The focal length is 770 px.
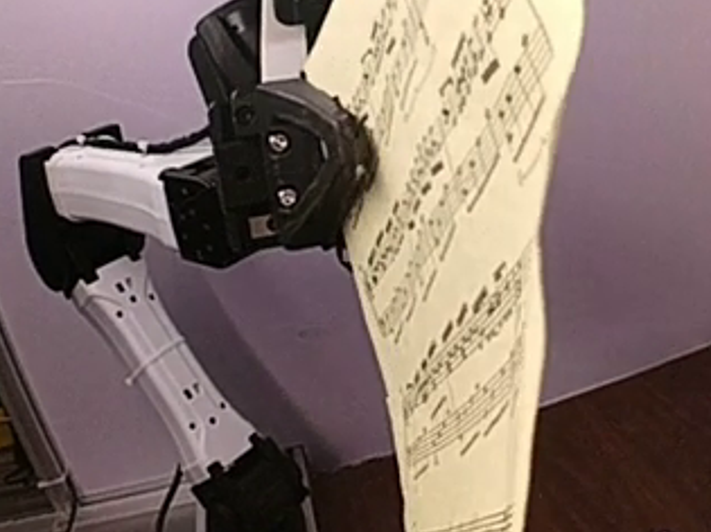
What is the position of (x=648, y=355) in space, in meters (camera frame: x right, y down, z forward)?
(0.368, 0.119, 0.920)

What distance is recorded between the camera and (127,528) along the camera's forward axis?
81.1 centimetres

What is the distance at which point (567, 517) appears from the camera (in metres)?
0.68

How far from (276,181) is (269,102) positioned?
33 millimetres

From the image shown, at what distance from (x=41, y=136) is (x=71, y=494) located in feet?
1.36

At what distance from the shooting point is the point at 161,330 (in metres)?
0.63

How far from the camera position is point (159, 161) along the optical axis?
49.1 cm

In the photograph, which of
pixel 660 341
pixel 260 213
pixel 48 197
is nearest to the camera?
pixel 260 213

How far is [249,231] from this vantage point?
0.32 meters

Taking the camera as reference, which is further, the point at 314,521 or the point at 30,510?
the point at 30,510

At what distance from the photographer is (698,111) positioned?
830 millimetres

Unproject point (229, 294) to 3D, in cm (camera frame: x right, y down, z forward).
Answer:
(-13.6, 3.1, 81.9)

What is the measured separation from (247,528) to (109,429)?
1.017 feet

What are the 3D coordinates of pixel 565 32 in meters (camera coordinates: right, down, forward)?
(0.030, -0.034, 0.104)

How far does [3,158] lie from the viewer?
73.4 centimetres

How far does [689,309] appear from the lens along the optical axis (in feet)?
2.99

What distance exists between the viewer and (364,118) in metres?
0.24

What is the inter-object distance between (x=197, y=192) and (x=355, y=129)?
0.703 feet

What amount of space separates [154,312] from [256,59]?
31.9cm

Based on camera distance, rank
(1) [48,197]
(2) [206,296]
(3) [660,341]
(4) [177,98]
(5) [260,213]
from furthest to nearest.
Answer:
(3) [660,341] → (2) [206,296] → (4) [177,98] → (1) [48,197] → (5) [260,213]

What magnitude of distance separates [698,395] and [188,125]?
616 mm

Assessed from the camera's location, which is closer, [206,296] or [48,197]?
[48,197]

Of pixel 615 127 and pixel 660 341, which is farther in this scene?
pixel 660 341
